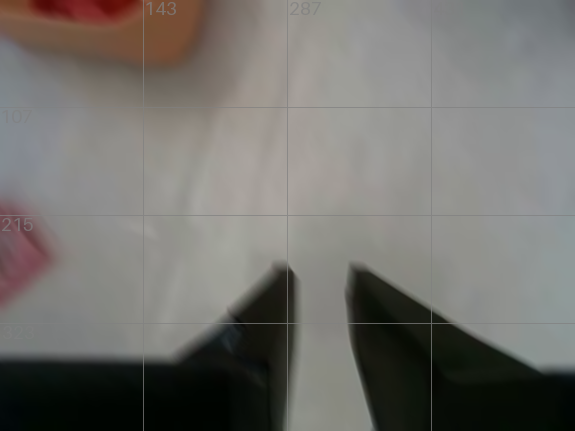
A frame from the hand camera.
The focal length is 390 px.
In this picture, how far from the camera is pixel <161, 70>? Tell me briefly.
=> The depth is 21.6 cm.
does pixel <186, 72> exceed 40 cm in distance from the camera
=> No.
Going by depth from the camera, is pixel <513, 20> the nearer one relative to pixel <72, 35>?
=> No.
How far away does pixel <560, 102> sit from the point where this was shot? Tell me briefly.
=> Approximately 19.2 cm.
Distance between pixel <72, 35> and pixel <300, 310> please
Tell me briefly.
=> It's about 16.8 cm.
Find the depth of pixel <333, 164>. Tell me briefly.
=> About 20.3 cm from the camera.
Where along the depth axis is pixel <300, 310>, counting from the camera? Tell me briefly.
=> It's roughly 20.1 cm from the lens.
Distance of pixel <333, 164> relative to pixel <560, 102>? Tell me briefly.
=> 11.3 cm or so.
